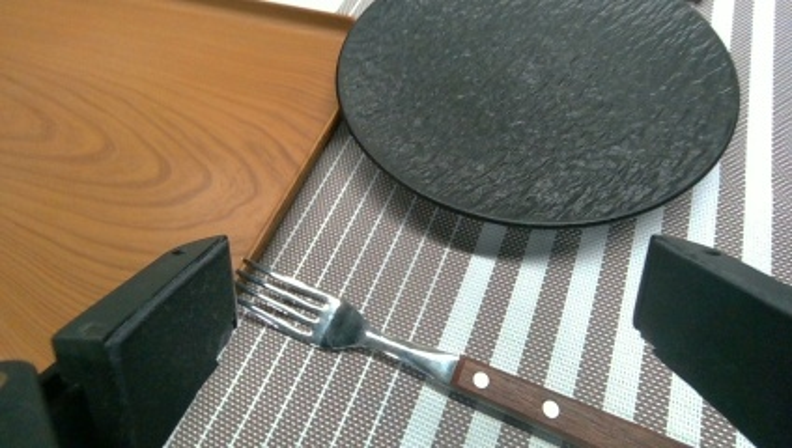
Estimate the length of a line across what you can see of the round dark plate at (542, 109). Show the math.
Real size ≈ 19.3 cm
Opposite edges: (344, 113), (736, 113)
Size in pixels = 736 - 344 = 392 px
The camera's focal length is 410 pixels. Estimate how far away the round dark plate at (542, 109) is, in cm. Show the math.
Depth = focal length * real size / size in pixels = 410 * 19.3 / 392 = 20.2 cm
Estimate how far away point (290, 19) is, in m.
0.284
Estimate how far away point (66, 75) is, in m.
0.277
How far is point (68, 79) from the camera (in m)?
0.275
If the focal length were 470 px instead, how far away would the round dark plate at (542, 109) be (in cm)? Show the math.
Depth = focal length * real size / size in pixels = 470 * 19.3 / 392 = 23.1 cm
